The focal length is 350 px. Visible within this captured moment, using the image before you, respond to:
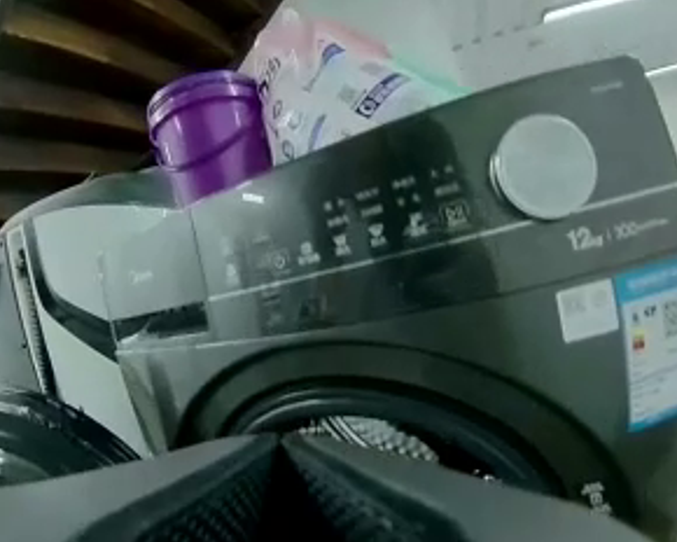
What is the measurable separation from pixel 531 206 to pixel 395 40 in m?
1.787

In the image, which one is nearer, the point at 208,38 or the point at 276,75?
the point at 276,75

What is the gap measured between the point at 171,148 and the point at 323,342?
0.303 meters

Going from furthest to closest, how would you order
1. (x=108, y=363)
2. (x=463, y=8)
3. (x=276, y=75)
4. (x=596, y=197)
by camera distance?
1. (x=463, y=8)
2. (x=108, y=363)
3. (x=276, y=75)
4. (x=596, y=197)

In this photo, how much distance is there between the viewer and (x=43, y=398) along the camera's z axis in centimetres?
33.5

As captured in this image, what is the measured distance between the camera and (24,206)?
1278mm

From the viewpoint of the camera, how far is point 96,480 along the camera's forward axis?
63 millimetres

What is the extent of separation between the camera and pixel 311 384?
29.8 cm

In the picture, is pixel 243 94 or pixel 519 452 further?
pixel 243 94

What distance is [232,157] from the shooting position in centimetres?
38.8

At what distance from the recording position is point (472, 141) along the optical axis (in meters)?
0.227

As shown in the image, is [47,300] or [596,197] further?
[47,300]

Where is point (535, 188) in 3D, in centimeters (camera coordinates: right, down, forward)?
(12.1, -4.9, 20.5)

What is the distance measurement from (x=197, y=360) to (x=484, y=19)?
418.9 centimetres

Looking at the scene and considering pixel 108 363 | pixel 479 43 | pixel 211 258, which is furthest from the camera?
pixel 479 43

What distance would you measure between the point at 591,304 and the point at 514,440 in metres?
0.112

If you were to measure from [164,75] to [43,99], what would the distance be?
0.604m

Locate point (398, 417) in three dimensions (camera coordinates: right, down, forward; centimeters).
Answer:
(5.0, 11.7, 27.6)

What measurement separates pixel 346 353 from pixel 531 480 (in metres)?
0.181

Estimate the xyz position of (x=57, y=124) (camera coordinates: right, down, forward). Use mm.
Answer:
(-1219, -656, 1190)

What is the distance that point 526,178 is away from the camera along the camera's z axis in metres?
0.206

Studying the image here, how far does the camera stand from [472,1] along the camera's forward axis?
2.750 m

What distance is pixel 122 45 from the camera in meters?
1.207
